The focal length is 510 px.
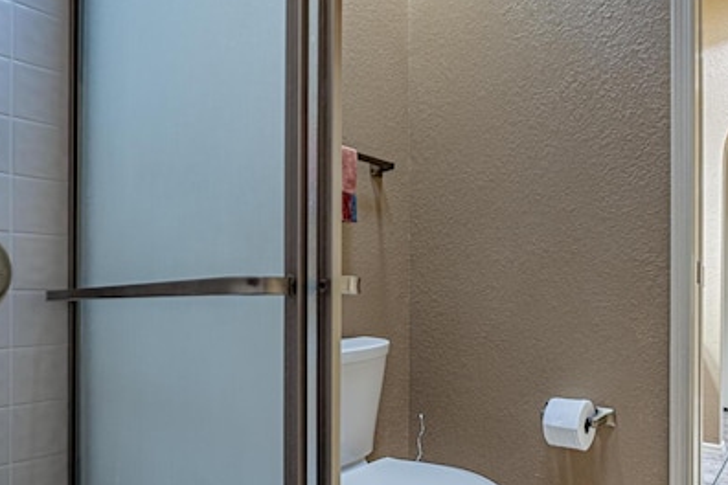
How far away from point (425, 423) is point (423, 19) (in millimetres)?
1439

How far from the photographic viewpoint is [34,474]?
3.73 feet

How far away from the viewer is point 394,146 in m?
1.84

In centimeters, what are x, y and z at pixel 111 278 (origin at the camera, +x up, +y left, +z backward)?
(-8, 47, -106)

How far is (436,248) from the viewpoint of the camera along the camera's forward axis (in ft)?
5.75

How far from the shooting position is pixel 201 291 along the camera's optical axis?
736 mm

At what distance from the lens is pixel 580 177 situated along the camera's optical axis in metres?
1.40

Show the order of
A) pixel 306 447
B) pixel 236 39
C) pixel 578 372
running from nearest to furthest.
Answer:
pixel 306 447, pixel 236 39, pixel 578 372

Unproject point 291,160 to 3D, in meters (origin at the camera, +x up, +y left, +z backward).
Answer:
(0.09, 0.08, -0.64)

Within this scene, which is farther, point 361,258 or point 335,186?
point 361,258

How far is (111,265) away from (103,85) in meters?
0.36

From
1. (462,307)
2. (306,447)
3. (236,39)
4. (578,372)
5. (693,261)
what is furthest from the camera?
(462,307)

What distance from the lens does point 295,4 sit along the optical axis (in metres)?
0.66

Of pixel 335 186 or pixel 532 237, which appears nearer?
pixel 335 186

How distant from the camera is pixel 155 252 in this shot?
907 millimetres

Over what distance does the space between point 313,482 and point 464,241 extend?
118 centimetres

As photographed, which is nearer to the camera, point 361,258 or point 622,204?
point 622,204

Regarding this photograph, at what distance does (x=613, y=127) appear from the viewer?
133 cm

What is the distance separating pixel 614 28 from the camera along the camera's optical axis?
1.35 meters

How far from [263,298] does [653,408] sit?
107 cm

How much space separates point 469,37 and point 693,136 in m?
0.84

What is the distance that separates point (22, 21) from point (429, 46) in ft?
3.78

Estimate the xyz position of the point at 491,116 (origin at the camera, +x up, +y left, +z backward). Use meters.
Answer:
(0.40, -0.42, -1.64)
